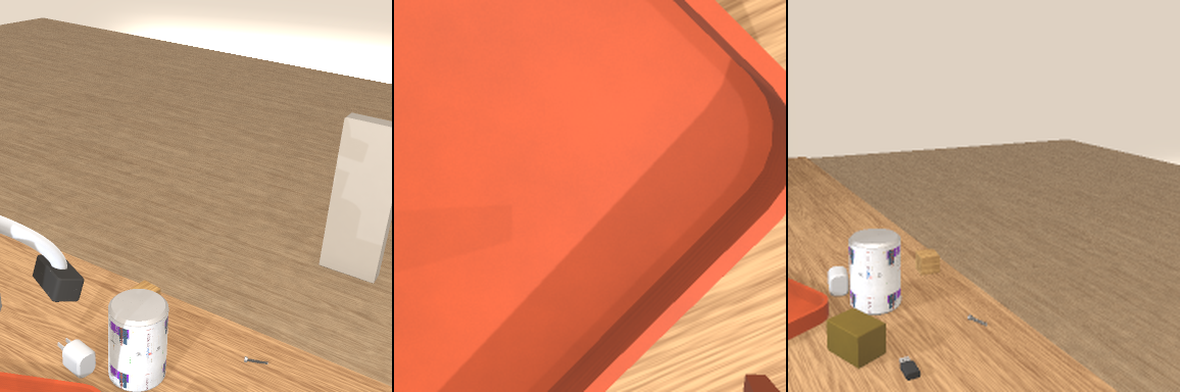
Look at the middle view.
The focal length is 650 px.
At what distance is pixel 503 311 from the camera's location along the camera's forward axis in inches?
9.61

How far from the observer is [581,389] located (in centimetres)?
23.6

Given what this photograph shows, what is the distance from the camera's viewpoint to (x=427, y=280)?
9.35 inches

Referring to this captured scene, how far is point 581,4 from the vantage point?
0.211m

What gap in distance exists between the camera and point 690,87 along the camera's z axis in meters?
0.223

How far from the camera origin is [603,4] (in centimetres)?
21.2

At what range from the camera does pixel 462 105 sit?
8.59 inches

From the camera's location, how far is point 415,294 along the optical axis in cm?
23.9
